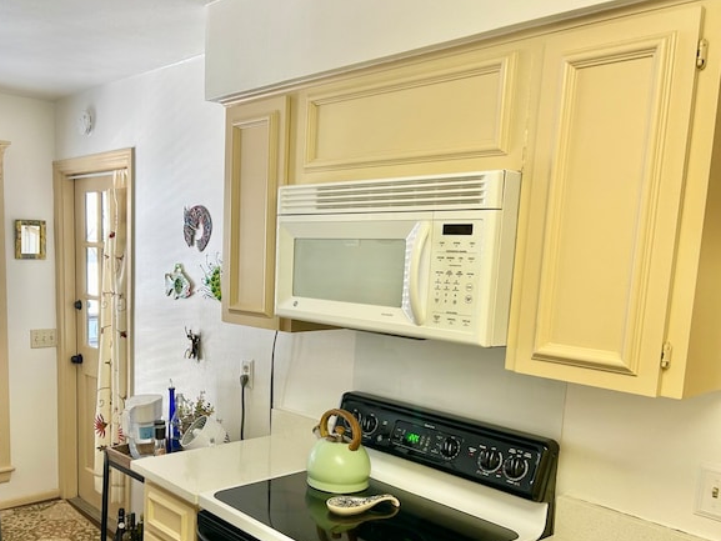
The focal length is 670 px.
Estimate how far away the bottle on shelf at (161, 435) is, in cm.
269.7
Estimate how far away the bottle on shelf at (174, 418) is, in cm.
274.4
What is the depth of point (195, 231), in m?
2.881
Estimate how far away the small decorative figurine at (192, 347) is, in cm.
296.5
